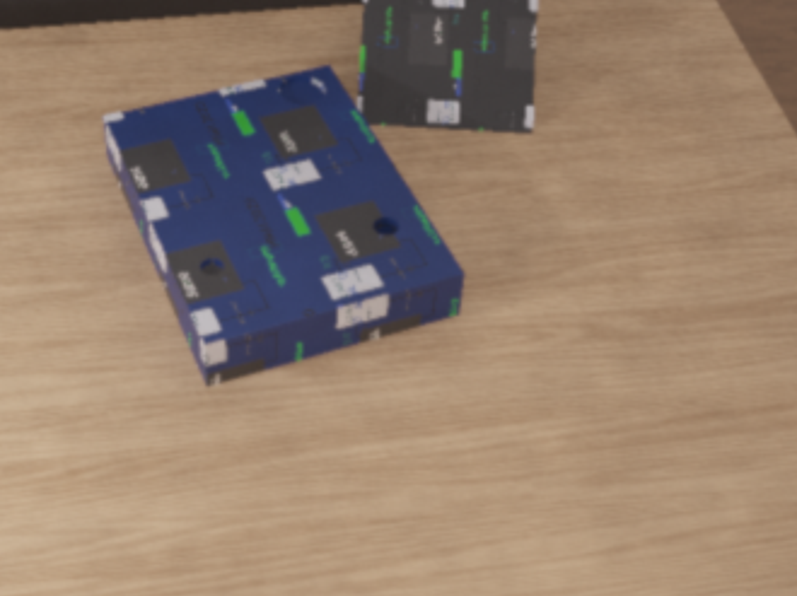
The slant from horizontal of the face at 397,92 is 37°.
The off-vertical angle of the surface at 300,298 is 90°.
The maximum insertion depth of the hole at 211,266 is 5 mm.
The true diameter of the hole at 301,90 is 31 mm.
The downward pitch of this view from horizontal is 47°.
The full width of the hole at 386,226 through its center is 16 mm.
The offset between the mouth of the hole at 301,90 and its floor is 4 mm.
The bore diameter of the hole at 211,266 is 14 mm.
